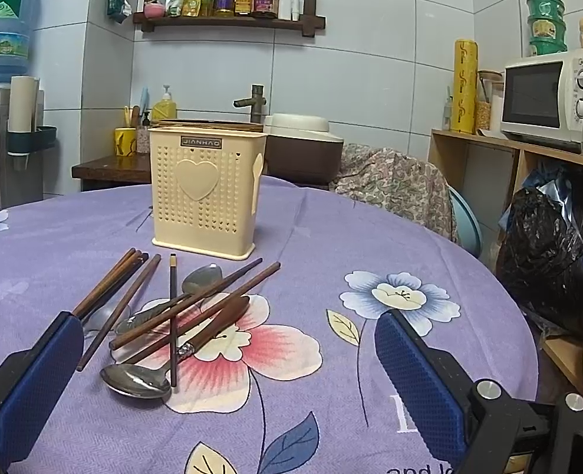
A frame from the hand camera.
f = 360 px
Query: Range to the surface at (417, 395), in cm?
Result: 8.8 centimeters
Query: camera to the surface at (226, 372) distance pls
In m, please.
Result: 0.255 meters
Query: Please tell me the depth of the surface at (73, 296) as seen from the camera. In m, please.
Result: 0.308 meters
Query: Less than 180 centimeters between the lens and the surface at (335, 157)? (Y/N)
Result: Y
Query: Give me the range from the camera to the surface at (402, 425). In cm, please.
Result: 21.8 centimeters
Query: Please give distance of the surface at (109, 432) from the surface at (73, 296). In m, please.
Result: 0.180 meters
